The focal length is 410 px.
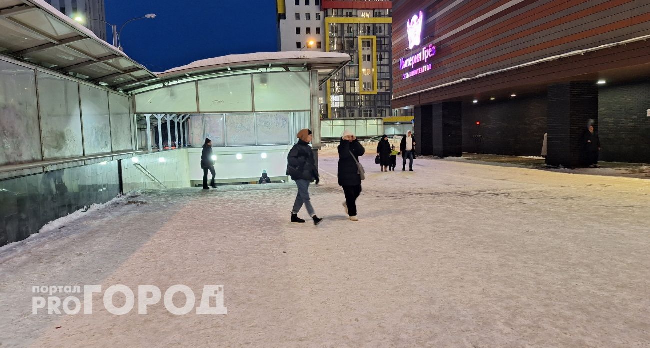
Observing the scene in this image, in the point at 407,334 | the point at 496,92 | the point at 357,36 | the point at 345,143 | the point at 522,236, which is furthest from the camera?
the point at 357,36

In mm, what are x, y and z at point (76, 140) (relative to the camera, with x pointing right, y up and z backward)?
(-5991, 813, -9812)

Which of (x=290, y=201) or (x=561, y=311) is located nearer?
(x=561, y=311)

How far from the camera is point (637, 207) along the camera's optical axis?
8211 millimetres

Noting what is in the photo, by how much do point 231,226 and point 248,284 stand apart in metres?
3.12

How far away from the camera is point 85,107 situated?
10.5m

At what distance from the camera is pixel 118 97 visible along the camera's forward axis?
12.9 m

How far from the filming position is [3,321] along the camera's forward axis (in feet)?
12.0

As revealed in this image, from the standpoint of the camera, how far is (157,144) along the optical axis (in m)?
51.3

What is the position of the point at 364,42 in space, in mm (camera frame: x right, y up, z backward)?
(7707, 25448, -79000)

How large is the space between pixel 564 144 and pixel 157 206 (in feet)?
50.7

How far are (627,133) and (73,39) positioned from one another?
68.0 ft

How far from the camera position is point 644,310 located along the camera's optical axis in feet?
11.8

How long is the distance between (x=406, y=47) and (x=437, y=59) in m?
4.77

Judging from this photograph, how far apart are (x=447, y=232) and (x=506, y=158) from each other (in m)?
19.8

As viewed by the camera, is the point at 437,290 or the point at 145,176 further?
the point at 145,176

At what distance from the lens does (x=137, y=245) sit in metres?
6.28

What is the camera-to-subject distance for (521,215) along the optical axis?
308 inches

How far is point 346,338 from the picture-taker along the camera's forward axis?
3.23 meters

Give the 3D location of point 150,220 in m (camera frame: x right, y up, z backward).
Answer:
(-3.53, -0.94, -8.23)

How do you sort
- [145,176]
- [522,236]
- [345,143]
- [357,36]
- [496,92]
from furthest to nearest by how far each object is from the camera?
[357,36] > [496,92] > [145,176] > [345,143] > [522,236]

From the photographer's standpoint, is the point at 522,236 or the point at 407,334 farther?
the point at 522,236

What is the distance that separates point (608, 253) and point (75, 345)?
6.01 meters
